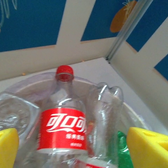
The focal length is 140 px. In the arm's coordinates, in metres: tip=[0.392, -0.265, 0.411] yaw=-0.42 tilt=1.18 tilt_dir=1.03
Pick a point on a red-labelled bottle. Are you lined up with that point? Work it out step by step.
Red-labelled bottle: pixel (62, 129)
Where the gripper would land if it went straight down: (53, 159)
Gap right in the picture ≈ 0.005 m
Gap up in the picture ≈ 0.028 m
Picture right, in the arm's axes = (cos(yaw), sin(yaw)) = (cos(-0.42), sin(-0.42)) = (0.913, -0.408)
Picture up, in the arm's axes = (-sin(yaw), cos(yaw)) = (0.408, 0.913)
Move = gap right × picture right + gap up × picture up = 0.005 × (0.913, -0.408) + 0.028 × (0.408, 0.913) = (0.016, 0.024) m
Target = tip + move = (0.392, -0.265) + (0.016, 0.024) = (0.408, -0.241) m
Distance to move = √(0.016² + 0.024²) = 0.029 m
Lined up (within 0.02 m)? 0.029 ≥ 0.02, so no
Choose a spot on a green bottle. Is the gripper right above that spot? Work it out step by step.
Green bottle: pixel (122, 148)
Where the gripper would land if it went straight down: (53, 159)
Gap right in the picture ≈ 0.111 m
Gap up in the picture ≈ 0.028 m
Picture right, in the arm's axes = (cos(yaw), sin(yaw)) = (cos(-0.42), sin(-0.42)) = (0.913, -0.408)
Picture up, in the arm's axes = (-sin(yaw), cos(yaw)) = (0.408, 0.913)
Move = gap right × picture right + gap up × picture up = 0.111 × (0.913, -0.408) + 0.028 × (0.408, 0.913) = (0.113, -0.020) m
Target = tip + move = (0.392, -0.265) + (0.113, -0.020) = (0.505, -0.285) m
Distance to move = √(0.113² + (-0.020)²) = 0.115 m
Lined up (within 0.02 m)? 0.115 ≥ 0.02, so no
